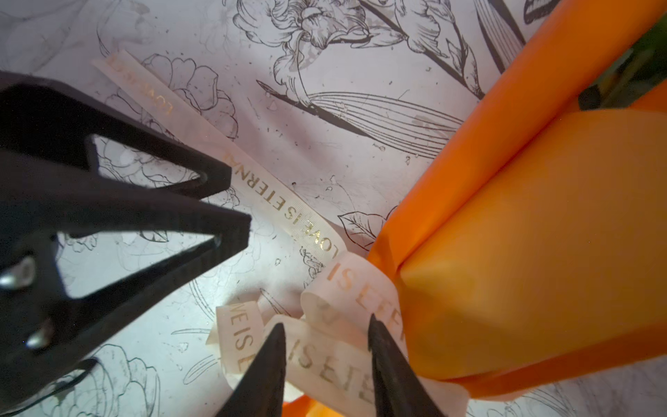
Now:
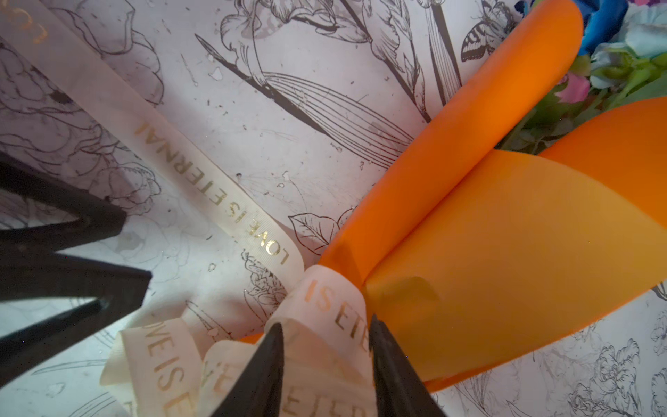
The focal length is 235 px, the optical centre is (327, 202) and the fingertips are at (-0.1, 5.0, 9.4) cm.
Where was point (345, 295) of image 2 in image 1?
[369, 278]
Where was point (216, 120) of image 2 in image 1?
[274, 142]
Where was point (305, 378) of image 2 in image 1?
[338, 351]
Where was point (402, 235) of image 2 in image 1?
[439, 222]
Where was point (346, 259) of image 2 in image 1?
[385, 250]
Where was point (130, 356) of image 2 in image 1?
[219, 323]
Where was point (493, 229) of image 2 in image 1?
[541, 204]
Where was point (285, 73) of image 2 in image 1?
[326, 91]
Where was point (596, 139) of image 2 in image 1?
out of view
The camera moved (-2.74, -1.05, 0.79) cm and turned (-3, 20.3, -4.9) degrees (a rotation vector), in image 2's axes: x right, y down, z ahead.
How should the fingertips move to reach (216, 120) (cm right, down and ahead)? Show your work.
Same point in image 1: (274, 142)
Lens distortion: small
With the camera's turn undone = (274, 142) rotated by (3, -20.3, 4.9) degrees = (180, 109)
Shift in x = 180 - 216 = -36 px
Pixels from centre = 180 - 327 = -147 px
Depth = (focal length × move right - pixels from centre × move ahead) / shift = (235 × (-2.74) - (-147) × 0.79) / (-36) = (-643.9 - (-116.13)) / (-36) = -527.77 / (-36) = 14.7 cm
Right of the camera ≈ -6.9 cm
Down from the camera ≈ -4.8 cm
Offset = (right, down, depth) - fingertips = (-6.9, -4.8, 14.7) - (-0.1, 5.0, 9.4) = (-6.8, -9.8, 5.3) cm
Between the fingers? no
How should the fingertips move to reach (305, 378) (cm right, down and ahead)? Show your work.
Same point in image 1: (338, 351)
Lens distortion: small
With the camera's turn undone = (338, 351) rotated by (3, -20.3, 4.9) degrees = (240, 339)
Shift in x = 240 - 305 = -65 px
Pixels from centre = 240 - 327 = -87 px
Depth = (focal length × move right - pixels from centre × move ahead) / shift = (235 × (-2.74) - (-87) × 0.79) / (-65) = (-643.9 - (-68.73)) / (-65) = -575.17 / (-65) = 8.8 cm
Right of the camera ≈ -0.8 cm
Down from the camera ≈ 6.2 cm
Offset = (right, down, depth) - fingertips = (-0.8, 6.2, 8.8) - (-0.1, 5.0, 9.4) = (-0.7, 1.2, -0.6) cm
Between the fingers? yes
